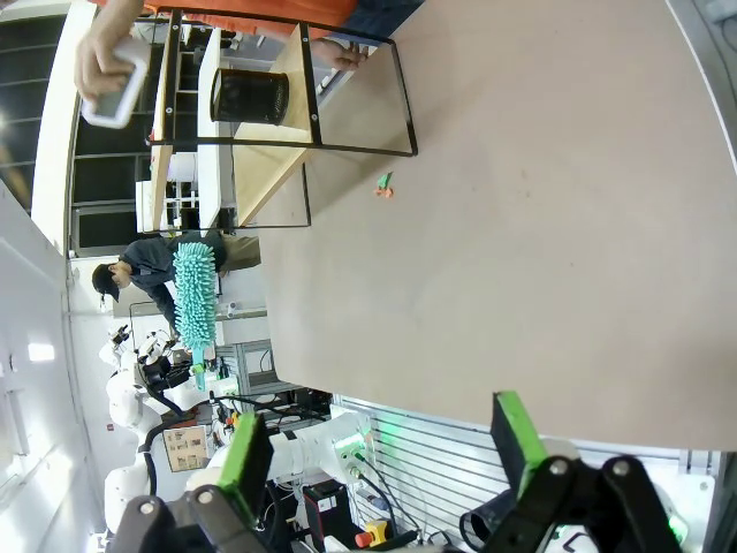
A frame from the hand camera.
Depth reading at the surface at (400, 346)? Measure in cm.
65.2 cm.
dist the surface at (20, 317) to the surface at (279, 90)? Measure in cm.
389.4 cm.
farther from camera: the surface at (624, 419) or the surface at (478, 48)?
The surface at (478, 48).
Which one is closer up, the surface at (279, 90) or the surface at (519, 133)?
The surface at (519, 133).
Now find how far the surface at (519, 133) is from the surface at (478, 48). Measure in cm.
13.1 cm.
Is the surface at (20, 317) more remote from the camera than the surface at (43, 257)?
No.
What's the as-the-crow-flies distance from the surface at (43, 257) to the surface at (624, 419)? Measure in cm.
507.7 cm.
